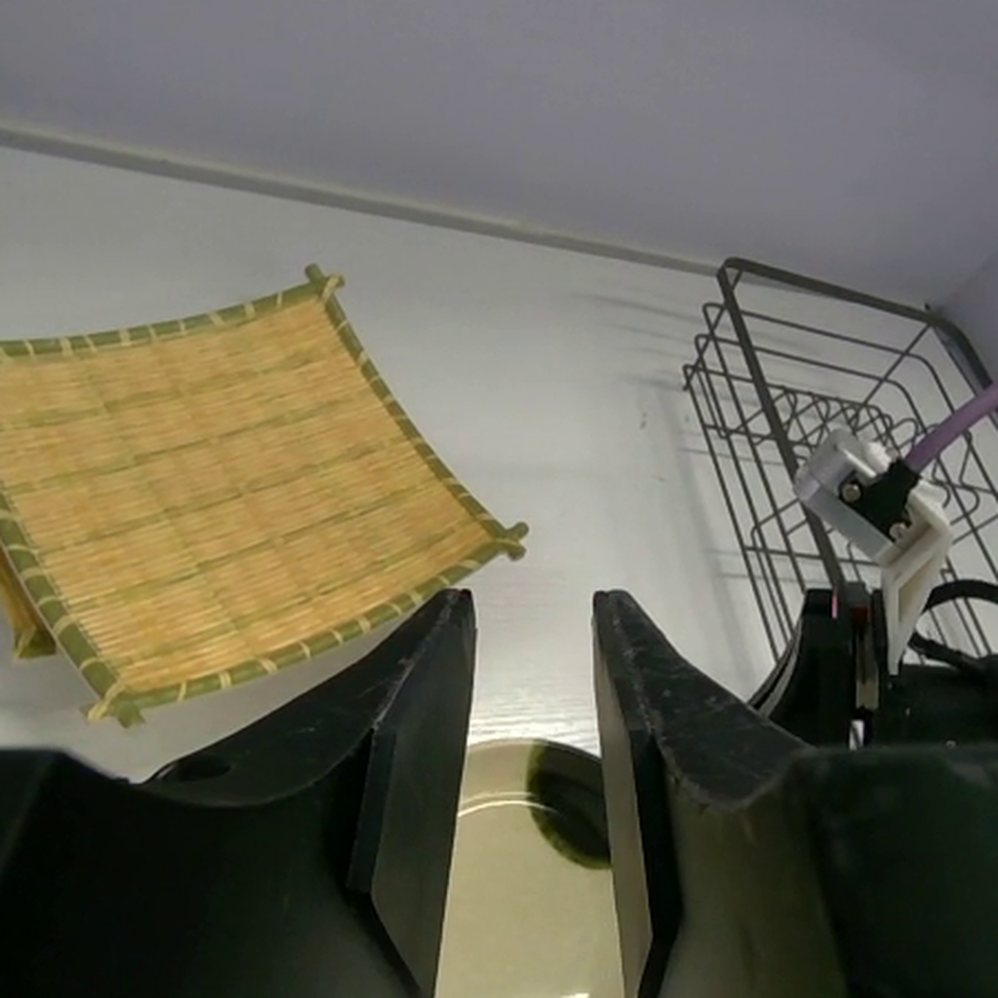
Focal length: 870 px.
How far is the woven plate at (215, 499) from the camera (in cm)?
44.7
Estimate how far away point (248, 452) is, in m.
0.44
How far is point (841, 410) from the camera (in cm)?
76.0
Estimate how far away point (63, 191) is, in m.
0.53
